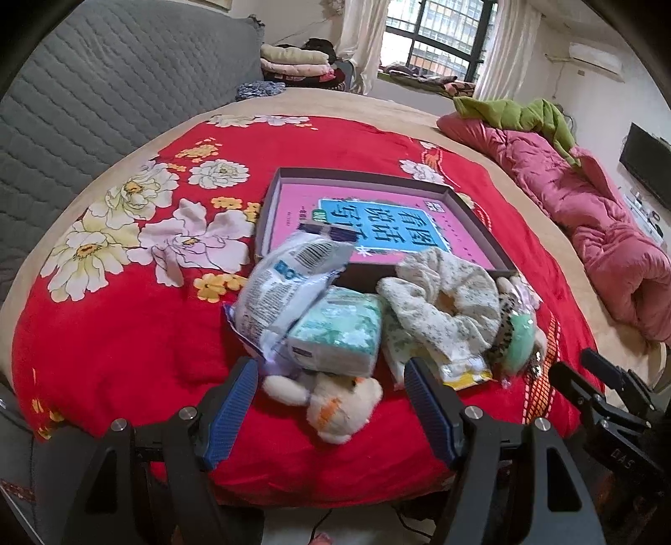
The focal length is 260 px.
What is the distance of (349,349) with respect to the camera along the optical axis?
0.144 m

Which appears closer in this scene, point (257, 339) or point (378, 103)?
point (257, 339)

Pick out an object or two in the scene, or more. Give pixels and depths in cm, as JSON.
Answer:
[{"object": "small plush", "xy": [335, 405], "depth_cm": 14.9}, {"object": "open box", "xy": [469, 212], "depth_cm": 35.4}, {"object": "pink book", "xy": [377, 222], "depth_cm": 33.0}, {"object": "tissue pack", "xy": [335, 331], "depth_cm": 15.1}, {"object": "red blanket", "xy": [126, 355], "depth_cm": 16.3}, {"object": "floral scrunchie", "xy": [444, 301], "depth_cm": 20.4}]

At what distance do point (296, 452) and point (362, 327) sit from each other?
3.82 inches

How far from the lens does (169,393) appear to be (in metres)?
0.158

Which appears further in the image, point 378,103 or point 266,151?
point 378,103

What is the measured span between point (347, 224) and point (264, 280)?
18.2 cm

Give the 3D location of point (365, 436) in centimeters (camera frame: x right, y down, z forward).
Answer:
(2.4, 10.3, 16.4)

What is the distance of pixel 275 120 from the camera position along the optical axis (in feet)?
1.908

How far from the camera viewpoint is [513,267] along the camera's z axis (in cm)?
26.4

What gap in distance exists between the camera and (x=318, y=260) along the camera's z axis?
0.173 meters

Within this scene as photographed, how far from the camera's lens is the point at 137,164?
371mm

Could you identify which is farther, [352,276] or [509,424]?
[352,276]

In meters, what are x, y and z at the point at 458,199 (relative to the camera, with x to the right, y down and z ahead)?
(0.214, -0.160, 0.381)

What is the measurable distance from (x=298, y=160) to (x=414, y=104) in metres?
2.703

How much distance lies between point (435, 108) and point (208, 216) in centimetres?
302.4

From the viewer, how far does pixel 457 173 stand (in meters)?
0.538

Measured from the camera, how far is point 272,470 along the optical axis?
5.59 inches
